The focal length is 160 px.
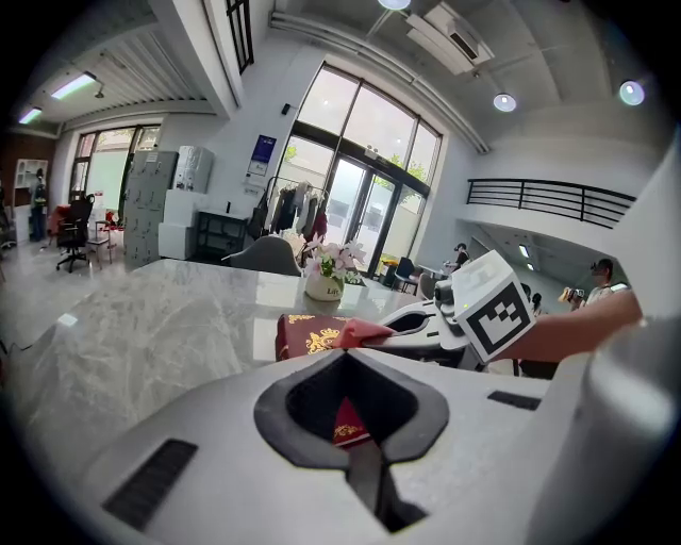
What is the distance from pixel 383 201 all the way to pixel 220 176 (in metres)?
3.29

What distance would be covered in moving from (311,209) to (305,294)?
231.9 centimetres

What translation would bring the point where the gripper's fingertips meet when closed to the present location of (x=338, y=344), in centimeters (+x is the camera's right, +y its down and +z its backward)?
(-1.2, 4.8, -10.2)

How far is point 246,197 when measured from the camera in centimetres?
231.3

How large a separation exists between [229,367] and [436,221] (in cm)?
470.4

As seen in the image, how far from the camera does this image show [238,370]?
18.5 cm

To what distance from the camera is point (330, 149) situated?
2.75 metres

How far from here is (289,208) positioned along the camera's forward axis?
2435 mm

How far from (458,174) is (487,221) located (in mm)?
1614

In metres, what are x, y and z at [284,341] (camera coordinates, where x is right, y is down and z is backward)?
(-0.087, 0.106, -0.225)

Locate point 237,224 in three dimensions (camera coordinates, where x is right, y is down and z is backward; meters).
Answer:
(-1.668, -0.756, -2.266)

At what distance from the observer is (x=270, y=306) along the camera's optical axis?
372 millimetres

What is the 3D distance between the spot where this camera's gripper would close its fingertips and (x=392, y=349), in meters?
0.09

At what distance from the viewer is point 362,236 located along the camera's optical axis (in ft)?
11.76

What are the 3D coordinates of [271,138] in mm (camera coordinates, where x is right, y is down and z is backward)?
(-1181, -2234, -2135)

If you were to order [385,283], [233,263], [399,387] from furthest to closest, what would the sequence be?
[385,283], [233,263], [399,387]

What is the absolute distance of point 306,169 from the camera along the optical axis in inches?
108.05

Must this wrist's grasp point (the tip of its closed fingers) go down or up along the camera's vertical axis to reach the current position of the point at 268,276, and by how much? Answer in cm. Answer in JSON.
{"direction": "up", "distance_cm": 3.5}

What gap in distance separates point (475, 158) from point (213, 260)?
7383mm

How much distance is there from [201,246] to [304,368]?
3.09 m

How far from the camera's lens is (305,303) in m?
0.44

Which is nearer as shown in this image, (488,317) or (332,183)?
(488,317)

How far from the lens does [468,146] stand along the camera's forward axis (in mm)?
3458

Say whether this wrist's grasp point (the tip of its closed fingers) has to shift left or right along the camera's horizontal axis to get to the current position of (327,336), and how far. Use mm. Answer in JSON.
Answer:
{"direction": "left", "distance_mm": 33}

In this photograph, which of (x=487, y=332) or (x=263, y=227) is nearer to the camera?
(x=487, y=332)

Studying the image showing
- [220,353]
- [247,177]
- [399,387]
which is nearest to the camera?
[399,387]
